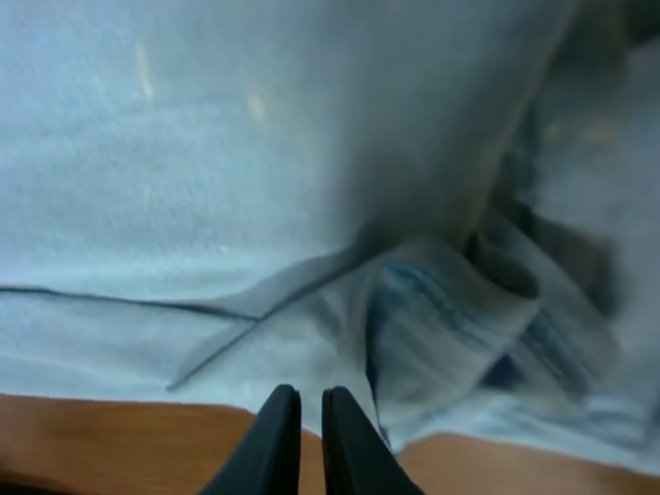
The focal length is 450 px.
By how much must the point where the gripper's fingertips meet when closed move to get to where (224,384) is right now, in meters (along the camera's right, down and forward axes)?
(-0.033, 0.014, 0.063)

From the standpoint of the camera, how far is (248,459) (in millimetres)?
62

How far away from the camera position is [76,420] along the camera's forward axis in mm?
257

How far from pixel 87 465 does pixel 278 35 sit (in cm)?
32.2

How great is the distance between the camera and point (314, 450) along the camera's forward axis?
0.19 meters

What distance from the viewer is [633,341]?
0.11m

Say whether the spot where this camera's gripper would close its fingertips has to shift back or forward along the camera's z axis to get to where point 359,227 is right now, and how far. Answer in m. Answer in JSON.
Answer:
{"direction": "forward", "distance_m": 0.019}

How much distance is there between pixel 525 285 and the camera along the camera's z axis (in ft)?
0.34

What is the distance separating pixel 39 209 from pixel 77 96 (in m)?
0.05

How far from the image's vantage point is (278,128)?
100 millimetres

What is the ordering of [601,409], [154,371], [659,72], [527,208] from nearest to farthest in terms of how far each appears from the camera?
1. [659,72]
2. [527,208]
3. [601,409]
4. [154,371]

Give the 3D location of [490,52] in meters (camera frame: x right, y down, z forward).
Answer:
(0.030, -0.036, 0.084)

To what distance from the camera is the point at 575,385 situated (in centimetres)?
11.0

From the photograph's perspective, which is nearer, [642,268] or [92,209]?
[642,268]

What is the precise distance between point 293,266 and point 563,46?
0.258ft

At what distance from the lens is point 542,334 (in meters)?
0.11

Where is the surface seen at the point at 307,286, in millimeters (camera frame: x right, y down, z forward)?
(-7, 11, 127)

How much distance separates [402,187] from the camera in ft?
0.35

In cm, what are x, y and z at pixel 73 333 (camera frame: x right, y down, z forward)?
(-9.8, 3.3, 16.6)

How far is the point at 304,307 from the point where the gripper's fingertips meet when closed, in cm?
3.8

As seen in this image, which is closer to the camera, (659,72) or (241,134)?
(659,72)

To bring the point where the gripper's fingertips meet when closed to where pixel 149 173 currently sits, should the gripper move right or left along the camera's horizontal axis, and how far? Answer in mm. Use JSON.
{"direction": "left", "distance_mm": 43}

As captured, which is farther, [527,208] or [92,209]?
[92,209]

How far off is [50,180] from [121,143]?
0.03m

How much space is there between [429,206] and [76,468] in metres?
0.33

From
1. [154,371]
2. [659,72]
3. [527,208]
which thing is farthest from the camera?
[154,371]

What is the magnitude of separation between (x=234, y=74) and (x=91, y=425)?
0.802ft
